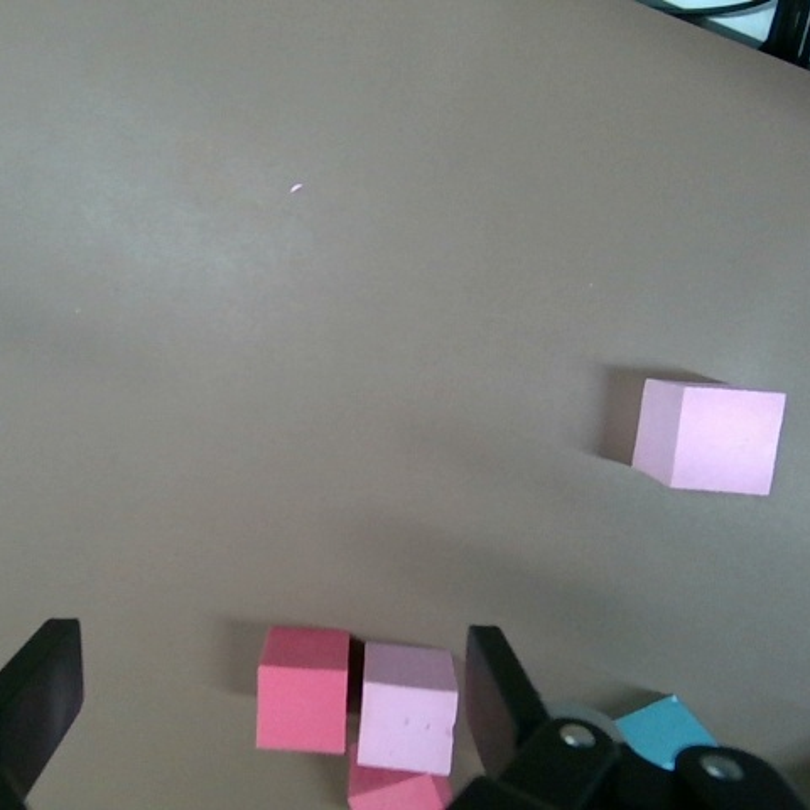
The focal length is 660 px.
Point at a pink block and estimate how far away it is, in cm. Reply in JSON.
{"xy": [706, 434], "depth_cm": 39.4}
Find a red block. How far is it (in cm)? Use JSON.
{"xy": [372, 780], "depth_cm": 45.0}
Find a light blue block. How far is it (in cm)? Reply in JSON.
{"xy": [665, 726], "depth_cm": 45.2}
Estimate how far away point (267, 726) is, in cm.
44.0
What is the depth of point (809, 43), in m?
0.42
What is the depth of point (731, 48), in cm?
42.2
